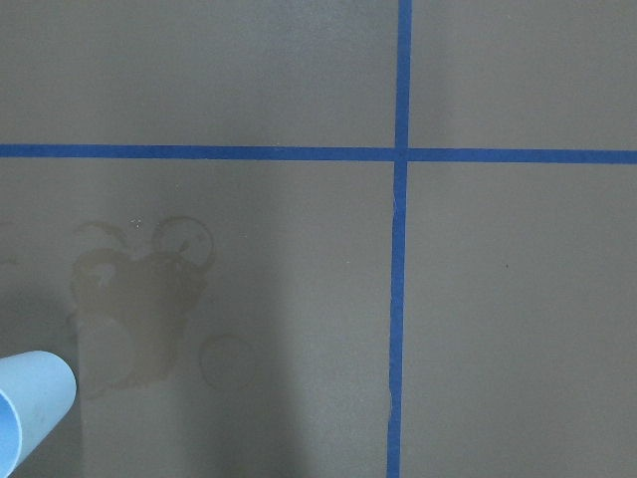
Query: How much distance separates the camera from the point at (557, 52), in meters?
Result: approx. 0.342 meters
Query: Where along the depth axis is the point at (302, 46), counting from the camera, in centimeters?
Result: approx. 34.4 centimeters
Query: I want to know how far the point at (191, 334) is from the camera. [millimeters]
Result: approx. 357 millimeters
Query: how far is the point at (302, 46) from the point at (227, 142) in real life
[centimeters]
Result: approx. 9.1 centimeters
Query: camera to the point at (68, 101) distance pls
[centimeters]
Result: approx. 34.8 centimeters
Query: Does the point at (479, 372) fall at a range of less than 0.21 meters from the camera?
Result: no
